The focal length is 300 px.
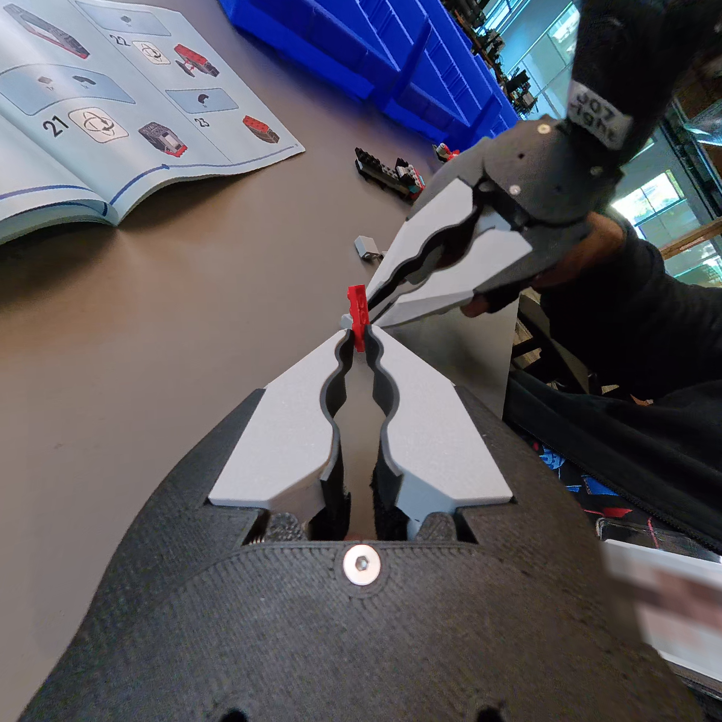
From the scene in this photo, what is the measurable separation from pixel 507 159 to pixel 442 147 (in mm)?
319

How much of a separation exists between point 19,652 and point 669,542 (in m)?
0.308

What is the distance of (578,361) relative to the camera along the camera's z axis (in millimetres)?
596

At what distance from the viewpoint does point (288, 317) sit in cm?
18.3

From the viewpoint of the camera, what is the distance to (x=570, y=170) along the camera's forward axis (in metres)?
0.171

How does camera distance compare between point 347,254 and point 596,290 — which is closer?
point 347,254

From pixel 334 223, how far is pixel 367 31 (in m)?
0.328

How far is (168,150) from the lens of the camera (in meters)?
0.159

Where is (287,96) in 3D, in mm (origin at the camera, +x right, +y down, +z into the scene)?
(-69, -250, 286)

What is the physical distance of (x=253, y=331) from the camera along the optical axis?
6.47 inches

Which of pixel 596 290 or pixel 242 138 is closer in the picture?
pixel 242 138

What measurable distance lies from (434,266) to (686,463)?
0.222m

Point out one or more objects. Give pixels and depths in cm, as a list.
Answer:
- small red plate [358,316]: 14.5 cm
- open instruction booklet [97,109]: 14.0 cm
- brown table [164,312]: 13.9 cm

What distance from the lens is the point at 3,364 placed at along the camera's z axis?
0.101 m

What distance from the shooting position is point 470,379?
290mm

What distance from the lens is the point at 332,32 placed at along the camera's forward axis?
0.294 meters

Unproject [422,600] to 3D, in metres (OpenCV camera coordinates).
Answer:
(0.009, 0.037, 0.046)
